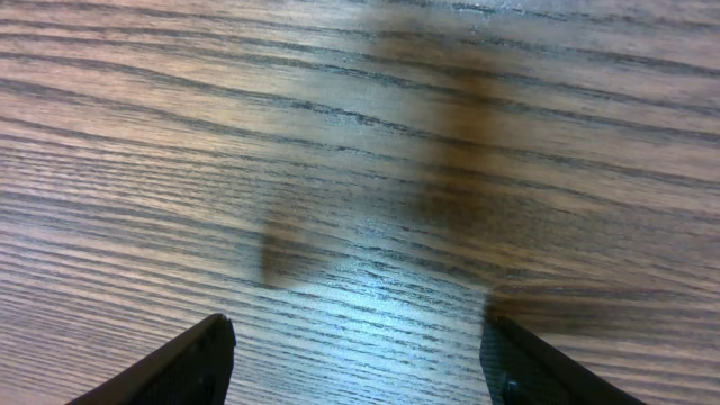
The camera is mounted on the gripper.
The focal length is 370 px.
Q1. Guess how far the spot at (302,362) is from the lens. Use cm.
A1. Roughly 11.7 cm.

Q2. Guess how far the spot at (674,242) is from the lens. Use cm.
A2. Roughly 8.5 cm.

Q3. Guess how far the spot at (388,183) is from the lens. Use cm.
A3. Roughly 9.2 cm.

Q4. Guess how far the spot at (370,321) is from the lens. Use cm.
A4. Roughly 10.7 cm.

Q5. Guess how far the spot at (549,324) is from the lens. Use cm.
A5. Roughly 9.7 cm.

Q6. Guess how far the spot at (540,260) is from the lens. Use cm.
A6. Roughly 9.2 cm.

